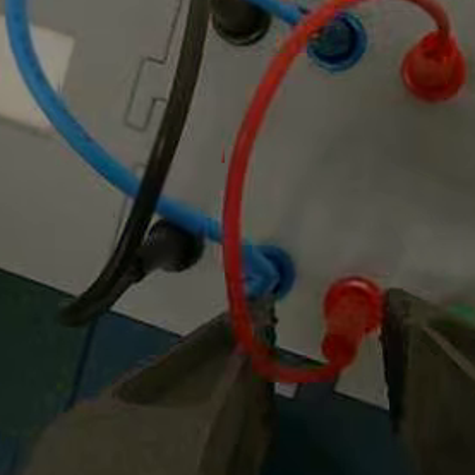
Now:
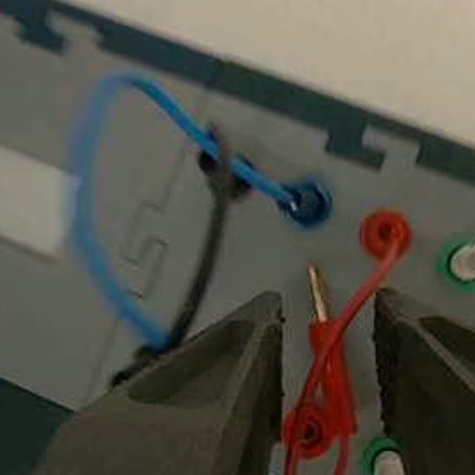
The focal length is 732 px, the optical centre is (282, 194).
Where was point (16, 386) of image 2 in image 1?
[24, 278]
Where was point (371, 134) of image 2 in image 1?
out of view
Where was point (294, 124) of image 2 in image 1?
out of view
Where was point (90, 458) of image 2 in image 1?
on the gripper
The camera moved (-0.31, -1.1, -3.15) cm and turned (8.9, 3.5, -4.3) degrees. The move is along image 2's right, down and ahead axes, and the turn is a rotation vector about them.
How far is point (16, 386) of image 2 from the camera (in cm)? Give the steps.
Same point in image 1: (24, 278)
Lens distortion: small
Without the rotation = (24, 278) rotated by (-8.9, -3.5, 4.3) degrees = (-46, 377)
Parallax in x = -46 - 16 = -62 px
Pixels from centre = -46 - 282 = -328 px
Depth = (focal length * move right - pixels from centre * move ahead) / parallax = (732 * (-0.31) - (-328) * (-3.15)) / (-62) = (-226.92 - 1033.2) / (-62) = -1260.12 / (-62) = 20.3 cm
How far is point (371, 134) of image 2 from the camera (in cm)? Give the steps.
Same point in image 1: out of view, so can't triangulate
Depth ~ 20.3 cm
